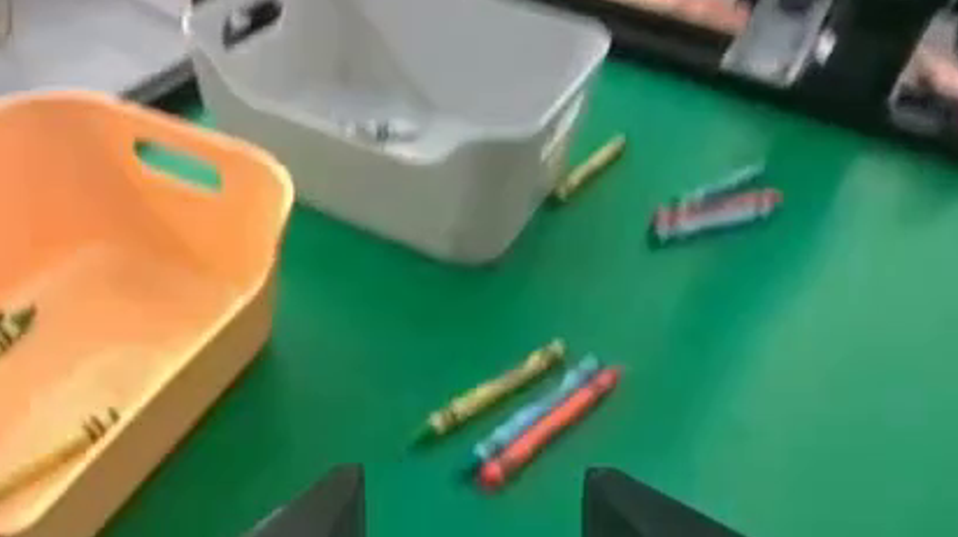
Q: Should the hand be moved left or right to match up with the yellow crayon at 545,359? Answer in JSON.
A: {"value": "right"}
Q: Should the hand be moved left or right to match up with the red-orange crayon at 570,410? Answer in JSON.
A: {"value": "right"}
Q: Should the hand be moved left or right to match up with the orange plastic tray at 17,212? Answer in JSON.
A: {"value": "left"}
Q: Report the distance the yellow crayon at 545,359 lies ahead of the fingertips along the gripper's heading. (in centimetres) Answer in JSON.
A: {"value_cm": 22.3}
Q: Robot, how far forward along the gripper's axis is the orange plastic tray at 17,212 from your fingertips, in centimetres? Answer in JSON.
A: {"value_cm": 24.0}
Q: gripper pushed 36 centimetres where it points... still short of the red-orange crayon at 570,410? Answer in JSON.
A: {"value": false}
